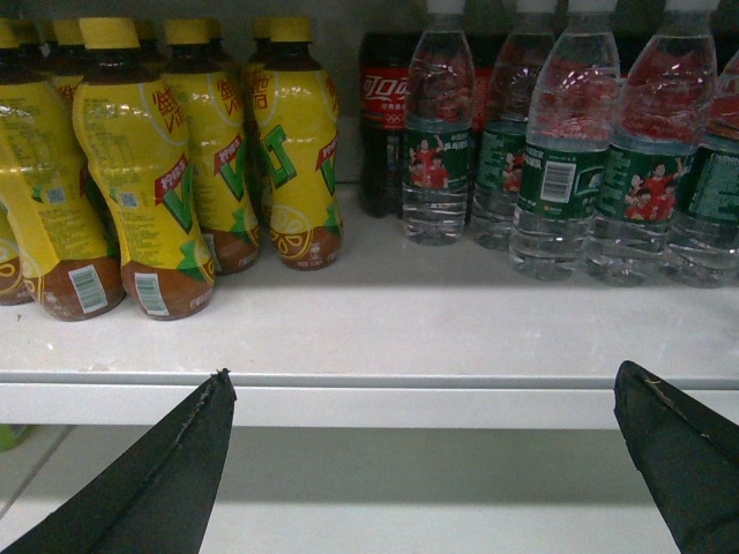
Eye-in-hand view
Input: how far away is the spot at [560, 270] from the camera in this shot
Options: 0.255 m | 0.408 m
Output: 0.408 m
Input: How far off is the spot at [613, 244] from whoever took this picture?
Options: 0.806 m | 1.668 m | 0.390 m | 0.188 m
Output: 0.390 m
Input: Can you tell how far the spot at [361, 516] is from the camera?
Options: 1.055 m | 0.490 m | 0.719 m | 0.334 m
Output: 0.490 m
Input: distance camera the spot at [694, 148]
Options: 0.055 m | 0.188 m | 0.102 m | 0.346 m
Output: 0.346 m
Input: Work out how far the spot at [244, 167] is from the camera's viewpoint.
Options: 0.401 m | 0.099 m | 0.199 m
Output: 0.401 m
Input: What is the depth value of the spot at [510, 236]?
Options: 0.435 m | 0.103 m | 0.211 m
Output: 0.435 m
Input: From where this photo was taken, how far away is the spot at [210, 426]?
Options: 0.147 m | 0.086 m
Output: 0.086 m
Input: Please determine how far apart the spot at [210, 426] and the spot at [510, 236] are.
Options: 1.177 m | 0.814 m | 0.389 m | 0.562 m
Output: 0.389 m
